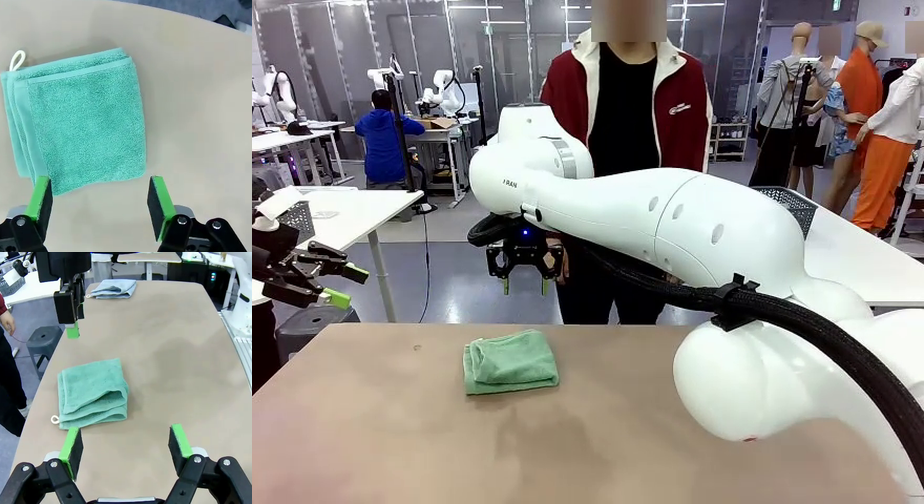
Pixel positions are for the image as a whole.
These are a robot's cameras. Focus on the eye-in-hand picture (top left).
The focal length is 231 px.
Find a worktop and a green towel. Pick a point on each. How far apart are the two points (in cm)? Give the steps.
Worktop: at (219, 97), depth ≈ 29.3 cm
Green towel: at (80, 119), depth ≈ 29.7 cm
Difference across the image ≈ 19.9 cm
Depth difference = 29.7 - 29.3 = 0.4 cm
Distance = √(difference across the image² + depth difference²) = √(19.9² + 0.4²) = 19.9 cm
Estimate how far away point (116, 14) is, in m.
0.274
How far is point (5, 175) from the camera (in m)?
0.359
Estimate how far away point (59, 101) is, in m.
0.294
